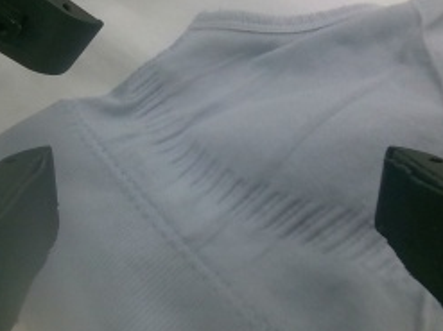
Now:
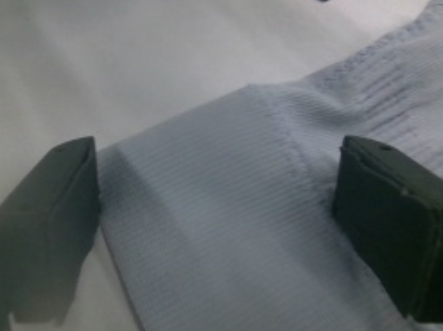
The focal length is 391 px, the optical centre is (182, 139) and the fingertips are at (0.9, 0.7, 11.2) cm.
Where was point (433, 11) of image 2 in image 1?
[184, 33]
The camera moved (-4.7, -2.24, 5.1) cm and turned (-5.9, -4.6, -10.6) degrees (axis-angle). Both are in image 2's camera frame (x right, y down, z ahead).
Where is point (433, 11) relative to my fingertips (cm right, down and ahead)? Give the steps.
Same point in image 1: (184, 33)
Lens distortion: small
With the camera's turn undone = (184, 33) rotated by (5.9, 4.6, 10.6) degrees = (240, -7)
Disparity in x = 240 - 433 = -193 px
Pixels from centre = 240 - 182 = 58 px
Depth = (focal length * move right - pixels from centre * move ahead) / disparity = (391 * (-4.7) - 58 * 5.1) / (-193) = (-1837.7 - 295.8) / (-193) = -2133.5 / (-193) = 11.1 cm
Right of the camera = (x - centre x) * depth / focal length = (433 - 182) * 11.1 / 391 = 7.1 cm
Down from the camera = (y - centre y) * depth / focal length = (11 - 139) * 11.1 / 391 = -3.6 cm
Offset = (right, down, depth) - fingertips = (7.1, -3.6, 11.1) - (0.9, 0.7, 11.2) = (6.2, -4.3, -0.1) cm
Between the fingers? no
